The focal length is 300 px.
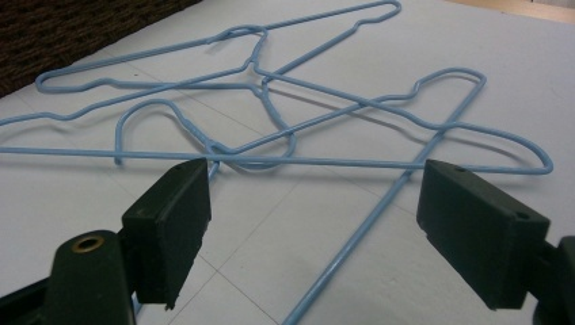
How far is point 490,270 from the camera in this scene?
7.0cm

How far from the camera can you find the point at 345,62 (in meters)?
0.278

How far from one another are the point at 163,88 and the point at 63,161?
0.324ft

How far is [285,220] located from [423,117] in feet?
0.444

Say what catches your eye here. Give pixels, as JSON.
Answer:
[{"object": "hangers", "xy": [271, 95]}]

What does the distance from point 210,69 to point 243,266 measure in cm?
19.9

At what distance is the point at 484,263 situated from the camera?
7.2cm

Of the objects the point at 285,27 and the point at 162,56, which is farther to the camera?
the point at 285,27

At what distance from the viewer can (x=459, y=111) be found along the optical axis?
0.739 feet

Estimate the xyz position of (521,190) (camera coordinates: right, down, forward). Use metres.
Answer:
(0.143, 0.017, 0.178)

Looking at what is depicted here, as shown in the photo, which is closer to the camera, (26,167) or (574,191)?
(574,191)

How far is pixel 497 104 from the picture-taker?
0.748 ft

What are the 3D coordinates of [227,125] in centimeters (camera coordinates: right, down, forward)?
(-4.7, -2.9, 23.2)

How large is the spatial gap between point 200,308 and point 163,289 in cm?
8.9

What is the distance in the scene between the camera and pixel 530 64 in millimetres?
260

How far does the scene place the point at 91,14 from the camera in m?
0.301

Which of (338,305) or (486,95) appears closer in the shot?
(338,305)

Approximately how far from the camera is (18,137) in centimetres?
23.6
